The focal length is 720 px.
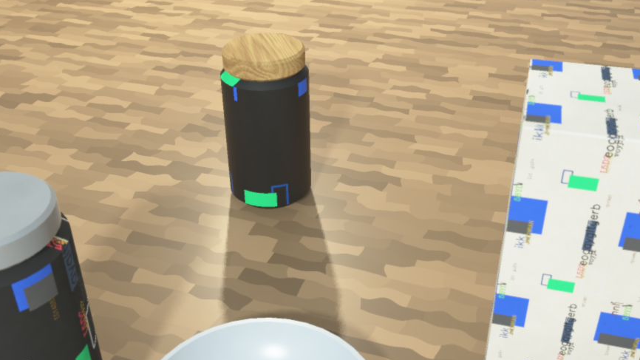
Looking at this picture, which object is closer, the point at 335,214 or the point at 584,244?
the point at 584,244

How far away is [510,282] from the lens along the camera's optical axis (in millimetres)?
327

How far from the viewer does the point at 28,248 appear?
11.89 inches

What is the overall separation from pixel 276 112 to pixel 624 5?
66.4 centimetres

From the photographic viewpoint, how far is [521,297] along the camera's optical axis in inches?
13.00

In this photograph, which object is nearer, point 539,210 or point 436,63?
point 539,210

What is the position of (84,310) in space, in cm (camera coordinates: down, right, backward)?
(6.3, -11.4, -34.6)

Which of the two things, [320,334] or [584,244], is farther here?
[320,334]

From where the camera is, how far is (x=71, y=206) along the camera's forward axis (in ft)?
1.871

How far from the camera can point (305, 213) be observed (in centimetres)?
55.9

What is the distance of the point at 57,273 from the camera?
0.317m

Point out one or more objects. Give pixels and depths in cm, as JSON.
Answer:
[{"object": "jar", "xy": [267, 119], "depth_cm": 51.6}]

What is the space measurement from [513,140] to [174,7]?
540 mm

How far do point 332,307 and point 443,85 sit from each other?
1.203 ft

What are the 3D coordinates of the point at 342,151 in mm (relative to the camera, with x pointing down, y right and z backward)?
(-26, 20, -641)

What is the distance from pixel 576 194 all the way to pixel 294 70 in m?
0.262

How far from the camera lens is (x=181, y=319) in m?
0.458

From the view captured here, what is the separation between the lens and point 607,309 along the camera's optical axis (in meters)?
0.320
